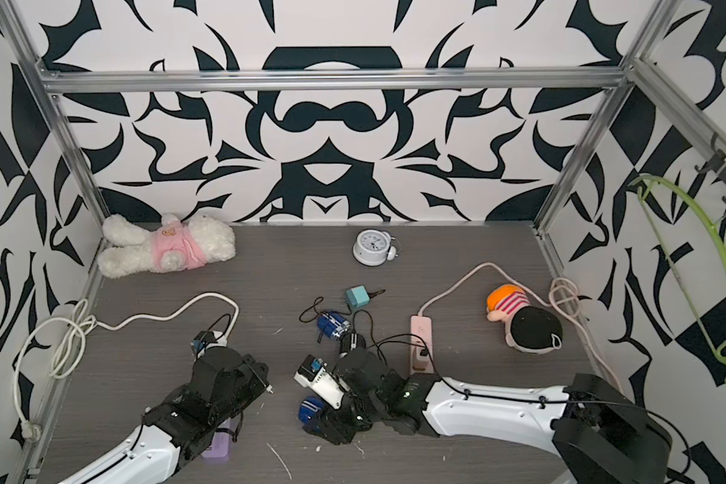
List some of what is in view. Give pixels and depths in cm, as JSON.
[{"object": "teal usb charger plug", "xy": [358, 295], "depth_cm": 104.3}, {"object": "green plastic hanger", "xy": [641, 194], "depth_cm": 88.7}, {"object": "white plush toy pink outfit", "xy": [129, 249], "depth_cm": 103.3}, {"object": "small white alarm clock", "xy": [371, 246], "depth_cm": 112.6}, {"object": "pink power strip cable", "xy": [564, 294], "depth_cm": 113.3}, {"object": "white power strip cable", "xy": [29, 430], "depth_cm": 88.9}]
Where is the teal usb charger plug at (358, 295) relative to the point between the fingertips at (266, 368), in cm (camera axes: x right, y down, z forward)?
19.3, -12.6, 18.5
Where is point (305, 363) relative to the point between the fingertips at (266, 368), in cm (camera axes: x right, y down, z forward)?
7.3, -2.9, -9.9
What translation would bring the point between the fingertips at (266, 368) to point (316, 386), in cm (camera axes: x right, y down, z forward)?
9.1, 1.1, -9.2
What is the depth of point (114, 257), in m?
1.00
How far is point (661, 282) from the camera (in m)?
0.86
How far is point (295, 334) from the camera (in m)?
1.02
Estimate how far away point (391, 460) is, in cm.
85.3
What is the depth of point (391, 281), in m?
1.12
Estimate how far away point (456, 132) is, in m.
1.05
